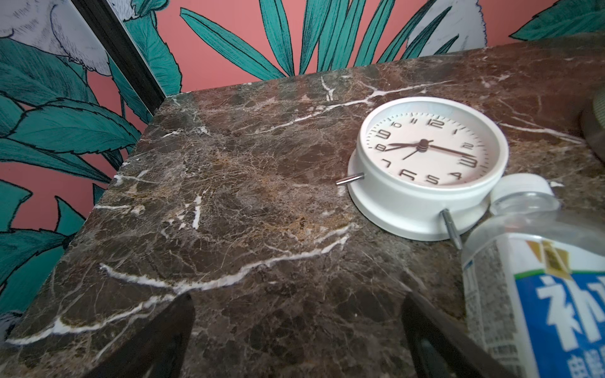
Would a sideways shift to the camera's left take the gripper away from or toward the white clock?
Away from
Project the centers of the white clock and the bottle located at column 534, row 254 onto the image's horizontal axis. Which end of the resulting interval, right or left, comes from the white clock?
Left
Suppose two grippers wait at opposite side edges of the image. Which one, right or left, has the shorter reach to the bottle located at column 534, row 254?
Right
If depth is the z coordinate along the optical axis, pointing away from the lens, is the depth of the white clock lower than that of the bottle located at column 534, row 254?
No
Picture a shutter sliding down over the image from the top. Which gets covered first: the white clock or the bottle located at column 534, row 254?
The white clock
